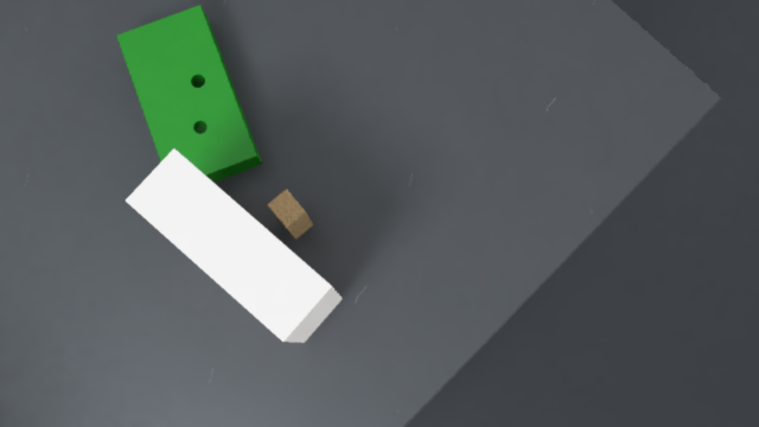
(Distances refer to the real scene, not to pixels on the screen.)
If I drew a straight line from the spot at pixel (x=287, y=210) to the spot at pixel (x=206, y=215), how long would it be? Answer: 11 centimetres
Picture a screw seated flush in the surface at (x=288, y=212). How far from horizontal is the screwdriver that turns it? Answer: 90 deg
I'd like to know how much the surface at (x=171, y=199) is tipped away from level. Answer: 0 deg
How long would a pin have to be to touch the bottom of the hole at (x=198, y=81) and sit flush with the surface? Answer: 2 centimetres
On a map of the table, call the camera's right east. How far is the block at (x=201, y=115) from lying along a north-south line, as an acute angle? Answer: 20 deg
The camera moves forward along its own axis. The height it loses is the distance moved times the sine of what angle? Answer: 80 deg
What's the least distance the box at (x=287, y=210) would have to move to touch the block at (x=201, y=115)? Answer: 6 centimetres
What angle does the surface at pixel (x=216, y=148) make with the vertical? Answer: 90 deg
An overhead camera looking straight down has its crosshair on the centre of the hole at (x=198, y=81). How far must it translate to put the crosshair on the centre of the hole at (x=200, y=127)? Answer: 5 centimetres
